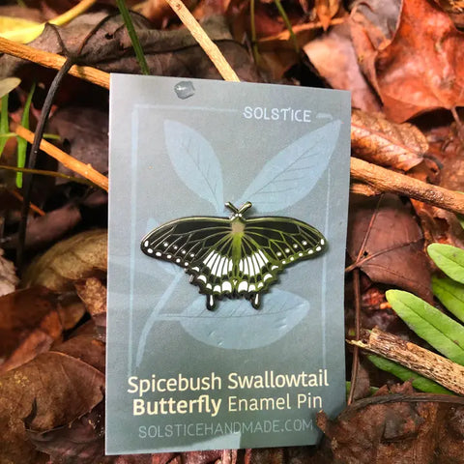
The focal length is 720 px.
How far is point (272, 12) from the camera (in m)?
0.186
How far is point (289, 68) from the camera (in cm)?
18.8
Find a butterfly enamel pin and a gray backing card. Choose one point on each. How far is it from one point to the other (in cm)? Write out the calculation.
Butterfly enamel pin: at (233, 251), depth ~ 15.0 cm
Gray backing card: at (173, 315), depth ~ 14.9 cm
Difference in the image plane ~ 1.8 cm
Depth difference = 15.0 - 14.9 = 0.1 cm
Distance = sqrt(difference in the image plane**2 + depth difference**2) = sqrt(1.8**2 + 0.1**2) = 1.8 cm
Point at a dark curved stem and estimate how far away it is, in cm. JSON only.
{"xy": [34, 156], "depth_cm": 16.0}
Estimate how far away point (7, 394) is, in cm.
14.9
